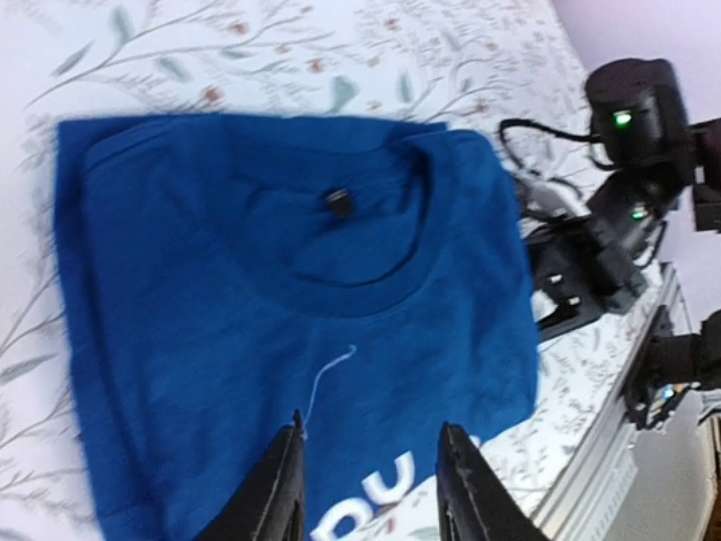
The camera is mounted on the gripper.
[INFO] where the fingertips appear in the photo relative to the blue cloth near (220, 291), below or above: below
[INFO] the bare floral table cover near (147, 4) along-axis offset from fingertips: 0.19 meters
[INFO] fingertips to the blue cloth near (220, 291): 0.12 meters
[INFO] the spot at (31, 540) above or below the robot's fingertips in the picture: below
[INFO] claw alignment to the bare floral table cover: 0.13 meters left, 0.10 meters up
